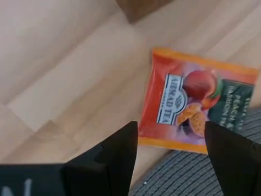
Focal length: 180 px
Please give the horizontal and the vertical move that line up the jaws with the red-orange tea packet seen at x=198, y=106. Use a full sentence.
The alignment correction needed for the red-orange tea packet seen at x=198, y=106 in the gripper's frame is 19mm to the right and 10mm up.
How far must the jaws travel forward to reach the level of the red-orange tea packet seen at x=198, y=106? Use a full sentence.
Along where the gripper points, the separation between its tips and the red-orange tea packet seen at x=198, y=106 is 16mm.
